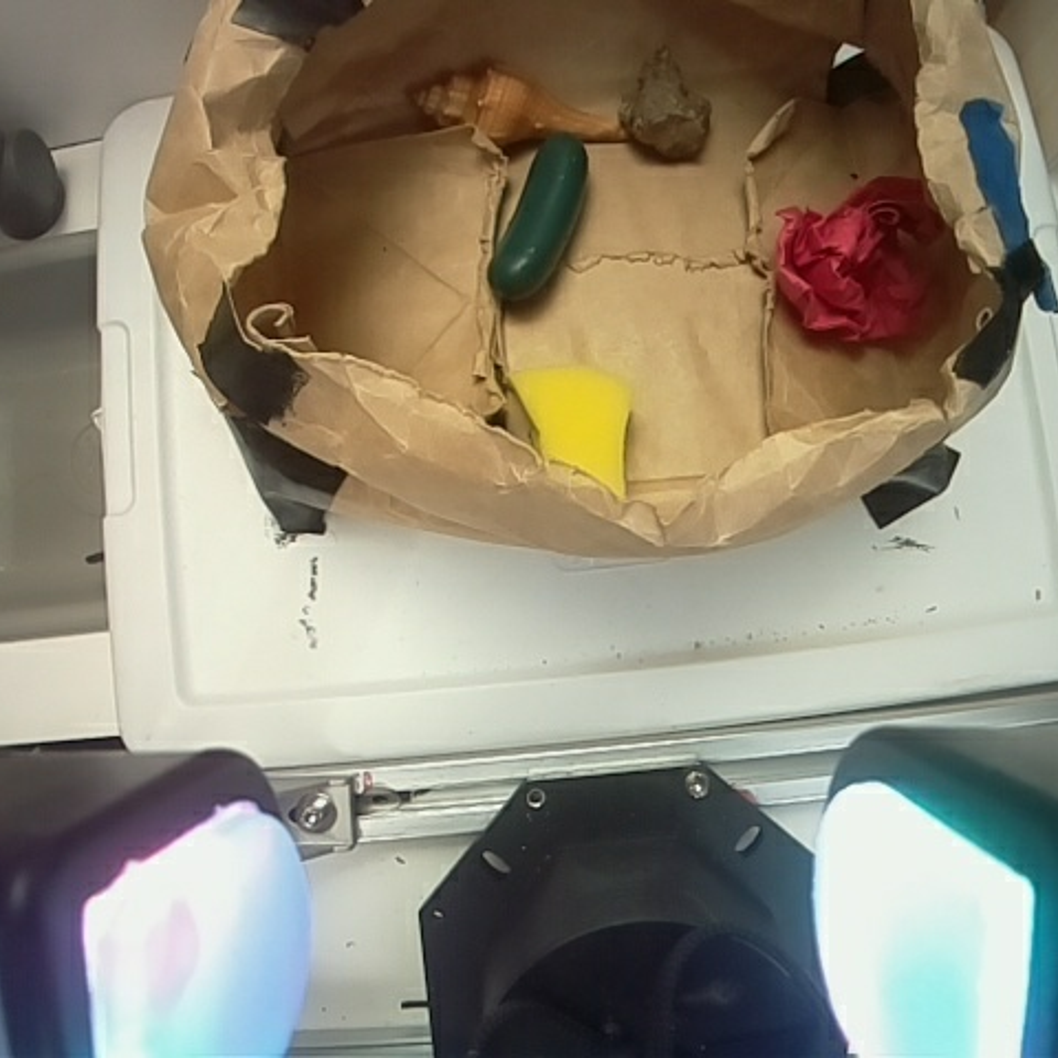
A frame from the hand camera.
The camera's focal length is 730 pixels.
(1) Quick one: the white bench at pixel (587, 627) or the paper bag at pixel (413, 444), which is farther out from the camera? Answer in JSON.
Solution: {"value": "white bench"}
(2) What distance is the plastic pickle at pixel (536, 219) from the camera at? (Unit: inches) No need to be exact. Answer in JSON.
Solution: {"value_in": 11}
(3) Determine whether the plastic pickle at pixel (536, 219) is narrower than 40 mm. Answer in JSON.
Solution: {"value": true}
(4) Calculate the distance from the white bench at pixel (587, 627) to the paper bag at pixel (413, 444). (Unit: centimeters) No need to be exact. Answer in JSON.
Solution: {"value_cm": 14}
